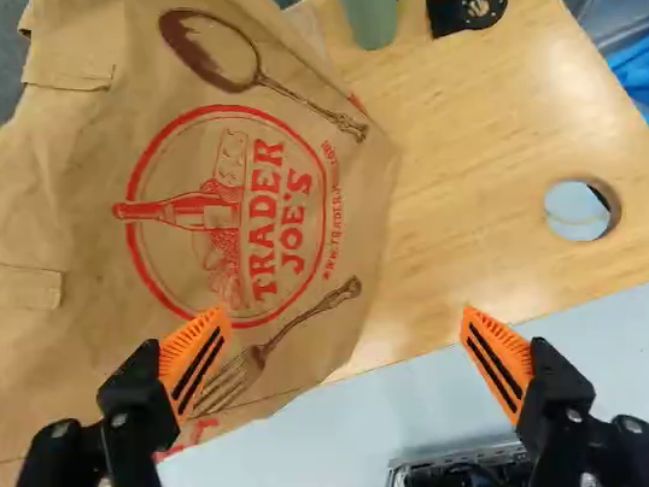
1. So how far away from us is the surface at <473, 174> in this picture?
About 363 mm from the camera.
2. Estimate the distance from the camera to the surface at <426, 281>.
About 359 mm from the camera.
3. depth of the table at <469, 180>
Roughly 363 mm.
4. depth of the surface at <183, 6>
The surface at <183, 6> sits about 190 mm away.
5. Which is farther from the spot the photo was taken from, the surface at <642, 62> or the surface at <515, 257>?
The surface at <642, 62> lies farther out.
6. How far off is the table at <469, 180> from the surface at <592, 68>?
It comes to 209 mm.
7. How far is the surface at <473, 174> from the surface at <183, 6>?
Just about 336 mm.
